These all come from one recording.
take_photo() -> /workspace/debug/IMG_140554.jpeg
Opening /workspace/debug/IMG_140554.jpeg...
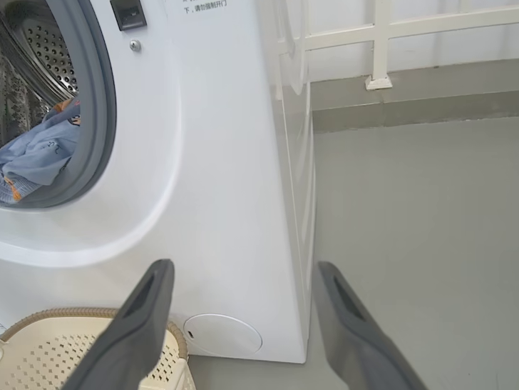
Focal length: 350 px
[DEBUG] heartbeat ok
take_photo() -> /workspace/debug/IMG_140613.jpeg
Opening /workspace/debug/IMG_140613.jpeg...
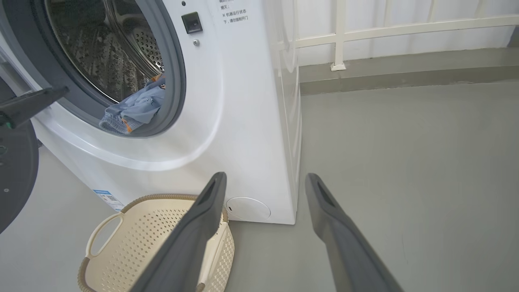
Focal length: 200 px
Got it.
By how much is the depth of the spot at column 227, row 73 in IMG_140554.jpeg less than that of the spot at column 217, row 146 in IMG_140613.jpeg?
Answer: 10.2 cm.
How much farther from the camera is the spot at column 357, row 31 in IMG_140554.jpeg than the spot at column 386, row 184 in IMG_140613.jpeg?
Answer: 39.4 cm.
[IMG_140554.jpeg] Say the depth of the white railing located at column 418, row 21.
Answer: 90.1 cm.
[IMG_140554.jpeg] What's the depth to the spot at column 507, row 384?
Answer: 43.0 cm.
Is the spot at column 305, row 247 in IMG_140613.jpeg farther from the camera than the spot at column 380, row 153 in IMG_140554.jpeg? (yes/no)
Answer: No.
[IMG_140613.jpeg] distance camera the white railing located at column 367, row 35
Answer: 84.6 cm.
